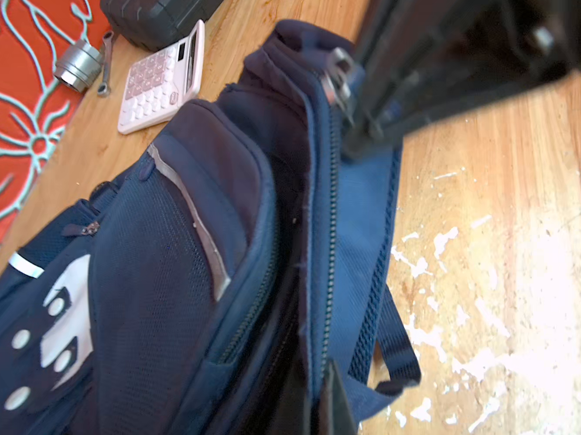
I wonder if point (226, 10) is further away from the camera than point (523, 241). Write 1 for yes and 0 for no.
1
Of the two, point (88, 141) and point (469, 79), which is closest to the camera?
Point (469, 79) is nearer the lens.
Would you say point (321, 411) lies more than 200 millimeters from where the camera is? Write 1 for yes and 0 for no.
0
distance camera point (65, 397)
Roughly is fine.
That's 231 millimeters.
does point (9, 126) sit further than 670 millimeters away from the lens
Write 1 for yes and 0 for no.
0
